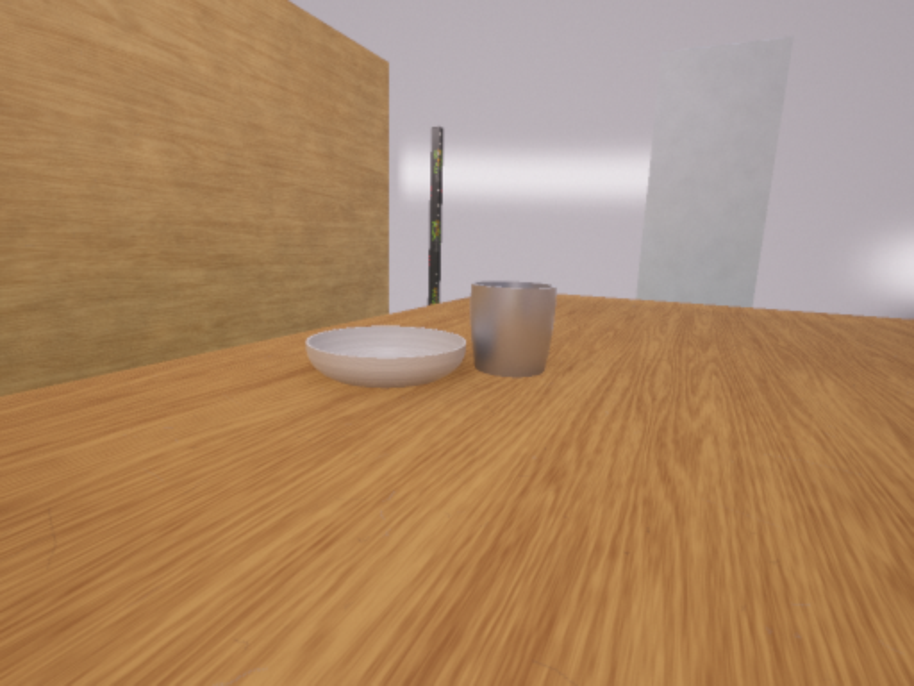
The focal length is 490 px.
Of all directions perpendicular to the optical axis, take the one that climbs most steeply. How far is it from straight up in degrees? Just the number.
12
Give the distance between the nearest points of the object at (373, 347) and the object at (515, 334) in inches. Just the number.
0.3
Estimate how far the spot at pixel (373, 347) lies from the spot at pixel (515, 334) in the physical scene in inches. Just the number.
5.7
